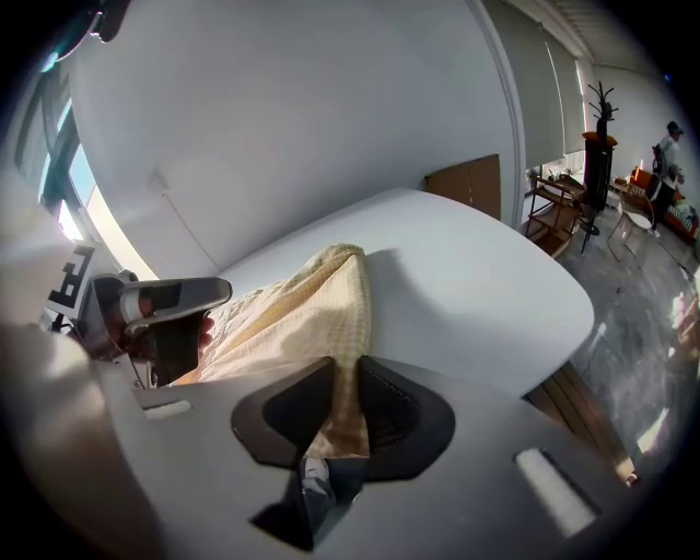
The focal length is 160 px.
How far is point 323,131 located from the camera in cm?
50.0

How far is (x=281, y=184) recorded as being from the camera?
1.889 ft

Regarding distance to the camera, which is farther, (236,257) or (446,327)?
(236,257)

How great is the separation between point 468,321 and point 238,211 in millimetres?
793

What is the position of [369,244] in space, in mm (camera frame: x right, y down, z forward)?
(38, -59, 298)

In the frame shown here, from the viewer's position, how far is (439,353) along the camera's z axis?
12.0 cm

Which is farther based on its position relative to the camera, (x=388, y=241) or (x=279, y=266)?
(x=279, y=266)

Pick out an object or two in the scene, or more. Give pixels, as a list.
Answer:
- pants (306, 307)

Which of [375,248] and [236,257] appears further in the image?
[236,257]

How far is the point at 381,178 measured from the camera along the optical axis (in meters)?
0.647

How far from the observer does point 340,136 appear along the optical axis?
1.712ft

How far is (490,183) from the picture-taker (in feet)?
2.378

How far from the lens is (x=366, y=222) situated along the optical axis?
38.2 centimetres

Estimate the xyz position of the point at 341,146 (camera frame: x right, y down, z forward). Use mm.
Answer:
(-27, -509, 544)

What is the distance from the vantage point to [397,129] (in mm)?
538

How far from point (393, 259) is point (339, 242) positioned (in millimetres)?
158

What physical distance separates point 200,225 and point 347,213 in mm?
657

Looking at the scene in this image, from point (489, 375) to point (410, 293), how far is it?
0.111m
